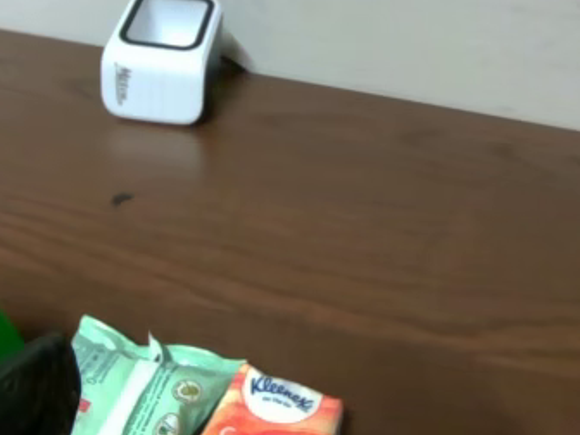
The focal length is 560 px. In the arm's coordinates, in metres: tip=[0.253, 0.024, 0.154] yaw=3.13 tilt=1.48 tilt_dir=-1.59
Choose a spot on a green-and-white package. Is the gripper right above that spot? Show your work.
Green-and-white package: at (154, 385)
Going straight down, the gripper lands: below the image
Offset right in the image ≈ -0.070 m
Offset up in the image ≈ 0.095 m
Image right, in the arm's axes = (cos(yaw), sin(yaw)) = (cos(3.13), sin(3.13)) = (-1.000, 0.012)
Image up, in the arm's axes = (-sin(yaw), cos(yaw)) = (-0.012, -1.000)
Move = offset right × image right + offset up × image up = -0.070 × (-1.000, 0.012) + 0.095 × (-0.012, -1.000) = (0.069, -0.096) m
Goal = tip + move = (0.253, 0.024) + (0.069, -0.096) = (0.322, -0.072) m
Length of the move = √(0.069² + (-0.096)²) = 0.118 m
Lined up (within 0.02 m)? 0.118 ≥ 0.02, so no
